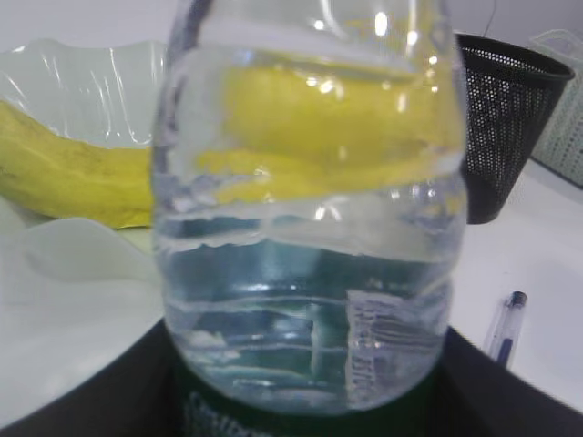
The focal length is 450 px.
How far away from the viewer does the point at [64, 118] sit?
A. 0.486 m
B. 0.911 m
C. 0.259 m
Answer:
C. 0.259 m
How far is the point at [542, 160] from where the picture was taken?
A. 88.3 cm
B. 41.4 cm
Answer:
B. 41.4 cm
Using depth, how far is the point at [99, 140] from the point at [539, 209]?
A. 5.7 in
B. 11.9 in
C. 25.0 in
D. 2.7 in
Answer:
B. 11.9 in
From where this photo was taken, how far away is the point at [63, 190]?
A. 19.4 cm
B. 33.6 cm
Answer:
A. 19.4 cm
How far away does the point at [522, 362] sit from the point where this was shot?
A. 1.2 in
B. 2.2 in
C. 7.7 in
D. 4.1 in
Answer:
C. 7.7 in
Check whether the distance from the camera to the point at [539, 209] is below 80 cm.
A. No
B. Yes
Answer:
B. Yes
